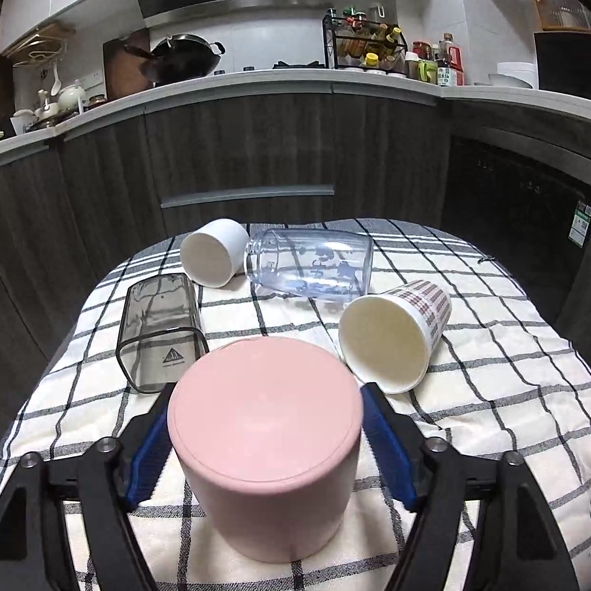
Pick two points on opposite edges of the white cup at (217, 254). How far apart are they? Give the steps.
Real size: about 6.6 cm
Endpoints: (201, 227), (231, 278)
Size in pixels = sqrt((231 - 201)^2 + (278 - 227)^2) = 59 px
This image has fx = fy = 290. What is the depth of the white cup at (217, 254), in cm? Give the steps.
Depth = focal length * real size / size in pixels = 290 * 6.6 / 59 = 32.4 cm
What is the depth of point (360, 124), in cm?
74.9
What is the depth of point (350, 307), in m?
0.201
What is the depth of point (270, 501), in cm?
6.1
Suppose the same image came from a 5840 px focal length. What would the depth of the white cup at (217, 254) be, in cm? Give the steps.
Depth = focal length * real size / size in pixels = 5840 * 6.6 / 59 = 653.3 cm
